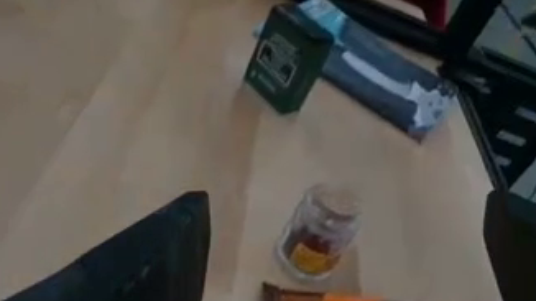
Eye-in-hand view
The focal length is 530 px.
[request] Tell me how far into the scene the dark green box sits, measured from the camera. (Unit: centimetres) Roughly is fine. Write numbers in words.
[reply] forty-five centimetres
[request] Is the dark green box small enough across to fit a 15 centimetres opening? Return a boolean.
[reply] true
